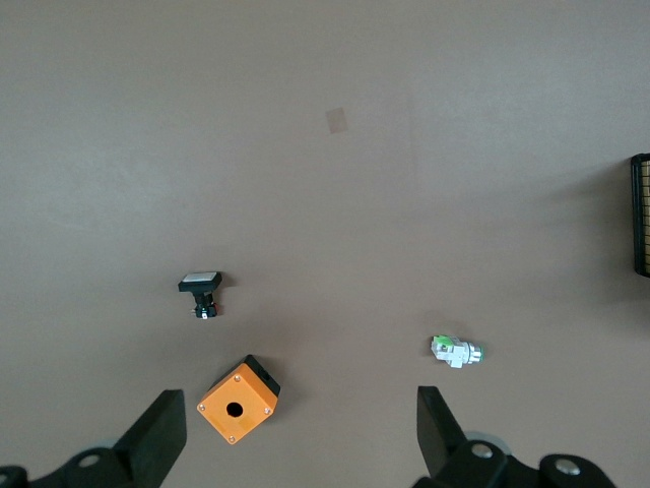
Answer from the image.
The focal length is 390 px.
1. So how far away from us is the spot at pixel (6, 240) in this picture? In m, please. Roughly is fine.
0.55 m
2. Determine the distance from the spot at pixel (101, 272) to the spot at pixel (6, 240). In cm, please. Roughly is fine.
14 cm
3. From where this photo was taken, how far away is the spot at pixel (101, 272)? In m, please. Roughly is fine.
0.55 m
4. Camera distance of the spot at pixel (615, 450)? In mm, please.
560 mm
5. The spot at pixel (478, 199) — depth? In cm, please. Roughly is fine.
51 cm
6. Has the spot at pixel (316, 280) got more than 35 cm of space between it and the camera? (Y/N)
Y
